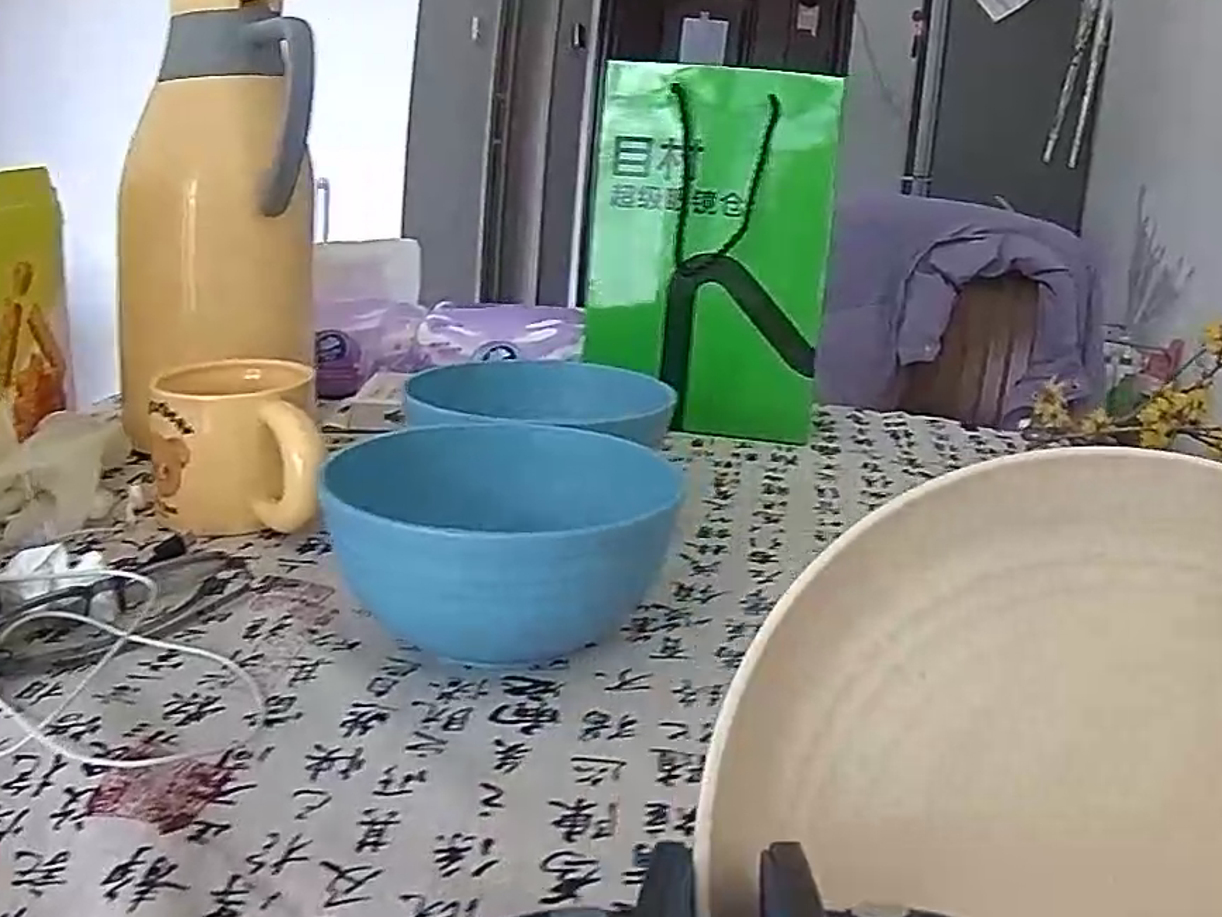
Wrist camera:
Comparing how far the green paper bag and the blue bowl seen at (499,544) are from the camera, the farther is the green paper bag.
The real-world width of the blue bowl seen at (499,544) is close to 12.3 cm.
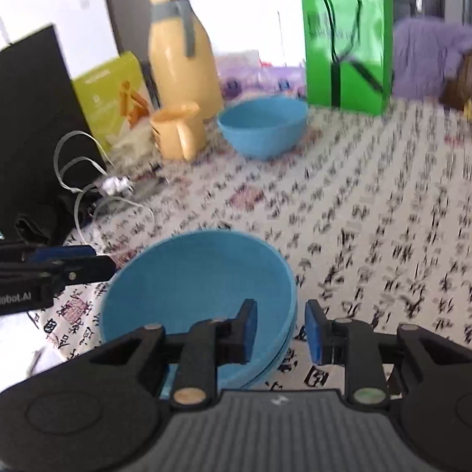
The real-world width of the bowl seen at (258,120) is close to 12.7 cm.
